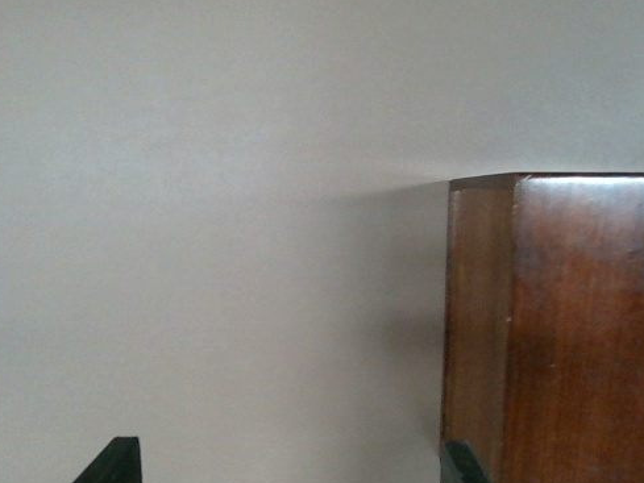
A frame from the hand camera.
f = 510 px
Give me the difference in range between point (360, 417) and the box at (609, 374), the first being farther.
22.4 cm.
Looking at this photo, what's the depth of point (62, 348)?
61.7 cm.
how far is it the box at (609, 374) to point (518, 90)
33.5 cm.
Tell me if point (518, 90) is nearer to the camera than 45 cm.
No.
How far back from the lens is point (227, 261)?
60.6 cm.
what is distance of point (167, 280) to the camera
60.9 cm.
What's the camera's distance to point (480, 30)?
58.1 cm.
